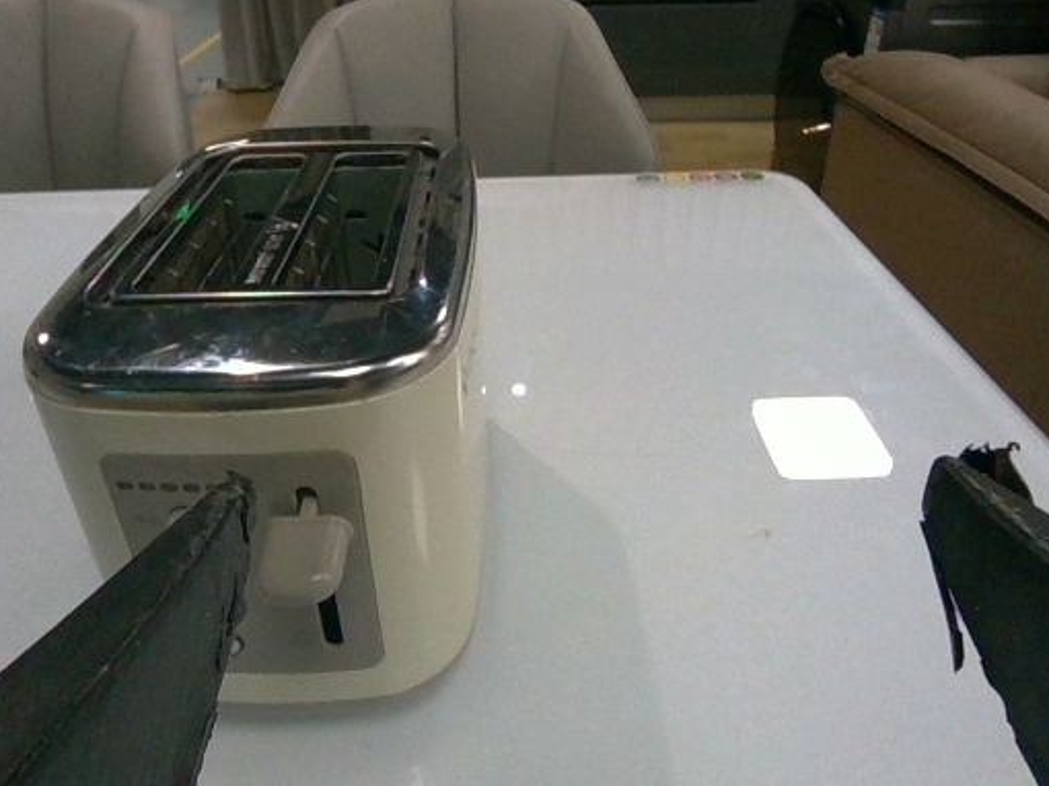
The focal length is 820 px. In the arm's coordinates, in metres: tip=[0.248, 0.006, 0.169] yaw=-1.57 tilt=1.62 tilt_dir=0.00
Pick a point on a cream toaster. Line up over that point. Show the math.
Cream toaster: at (270, 416)
Where the gripper would land: below the picture
Error right in the picture ≈ -0.076 m
Error up in the picture ≈ 0.126 m
Picture right, in the arm's axes = (cos(yaw), sin(yaw)) = (cos(-1.57), sin(-1.57)) = (0.001, -1.000)
Picture up, in the arm's axes = (-sin(yaw), cos(yaw)) = (1.000, 0.001)
Move = error right × picture right + error up × picture up = -0.076 × (0.001, -1.000) + 0.126 × (1.000, 0.001) = (0.126, 0.076) m
Target = tip + move = (0.248, 0.006) + (0.126, 0.076) = (0.374, 0.082) m
Distance to move = √(0.126² + 0.076²) = 0.147 m
Lined up to begin with (within 0.02 m)? 0.147 ≥ 0.02, so no
